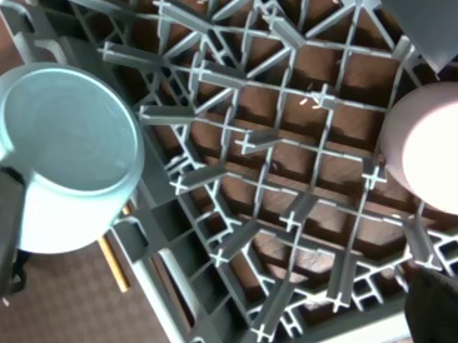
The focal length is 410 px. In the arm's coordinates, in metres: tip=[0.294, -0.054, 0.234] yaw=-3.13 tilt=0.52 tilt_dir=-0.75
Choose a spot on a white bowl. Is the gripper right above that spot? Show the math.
White bowl: pixel (46, 125)
Going straight down, the gripper lands at: (321, 179)
Gap right in the image ≈ -0.130 m
Gap up in the image ≈ 0.042 m
Image right, in the arm's axes = (cos(yaw), sin(yaw)) = (cos(-3.13), sin(-3.13)) = (-1.000, -0.012)
Image up, in the arm's axes = (-sin(yaw), cos(yaw)) = (0.012, -1.000)
Move = gap right · image right + gap up · image up = -0.130 · (-1.000, -0.012) + 0.042 · (0.012, -1.000) = (0.131, -0.040) m
Goal = tip + move = (0.294, -0.054) + (0.131, -0.040) = (0.425, -0.094) m
Distance to move = √(0.131² + (-0.040)²) = 0.137 m
Lined up (within 0.02 m)? 0.137 ≥ 0.02, so no
